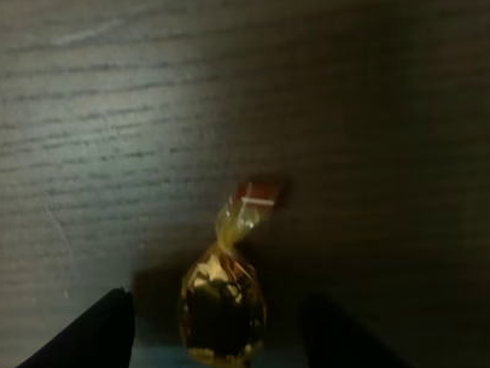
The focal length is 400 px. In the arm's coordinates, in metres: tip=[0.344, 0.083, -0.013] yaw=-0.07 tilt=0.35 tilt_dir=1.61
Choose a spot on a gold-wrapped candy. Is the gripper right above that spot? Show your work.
Gold-wrapped candy: at (225, 301)
Going straight down, the gripper lands at: (224, 292)
Offset right in the image ≈ 0.000 m
Offset up in the image ≈ 0.003 m
Image right, in the arm's axes = (cos(yaw), sin(yaw)) = (cos(-0.07), sin(-0.07)) = (0.998, -0.070)
Image up, in the arm's axes = (-sin(yaw), cos(yaw)) = (0.070, 0.998)
Move = offset right × image right + offset up × image up = 0.000 × (0.998, -0.070) + 0.003 × (0.070, 0.998) = (0.000, 0.003) m
Target = tip + move = (0.344, 0.083) + (0.000, 0.003) = (0.344, 0.086) m
Distance to move = √(0.000² + 0.003²) = 0.003 m
Lined up (within 0.02 m)? 0.003 < 0.02, so yes
